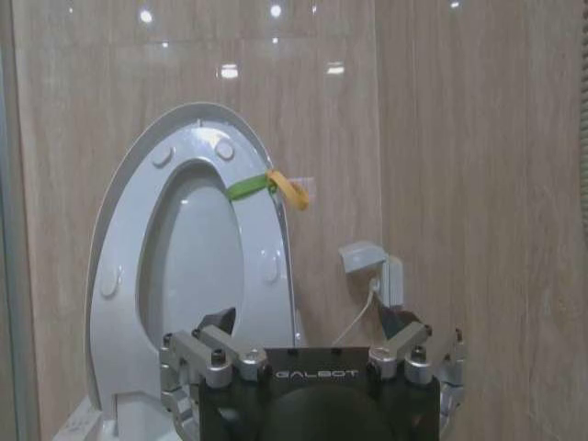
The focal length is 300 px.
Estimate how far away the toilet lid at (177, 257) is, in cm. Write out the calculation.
Actual size ≈ 37.8 cm
Opposite edges: (89, 266), (288, 248)
Apparent size = √((288 − 89)² + (266 − 248)²) = 200 px
Distance = focal length × actual size ÷ apparent size = 300 × 37.8 ÷ 200 = 56.7 cm
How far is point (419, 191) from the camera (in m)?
0.68
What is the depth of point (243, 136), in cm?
63.6
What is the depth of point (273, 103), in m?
0.91
